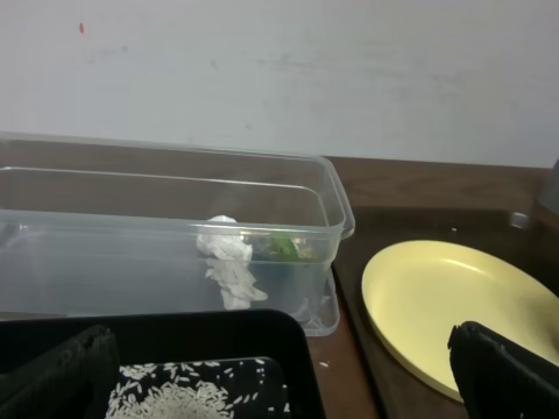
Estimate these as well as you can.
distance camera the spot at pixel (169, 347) 26.2cm
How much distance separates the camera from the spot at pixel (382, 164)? 61.2cm
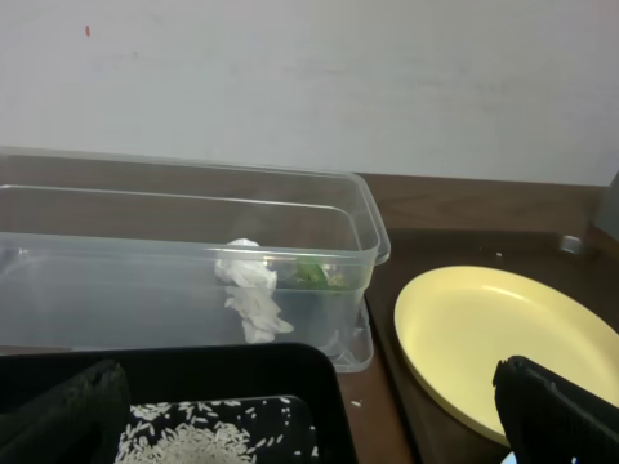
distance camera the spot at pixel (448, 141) 60.9cm
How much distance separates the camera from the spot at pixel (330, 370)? 25.3cm
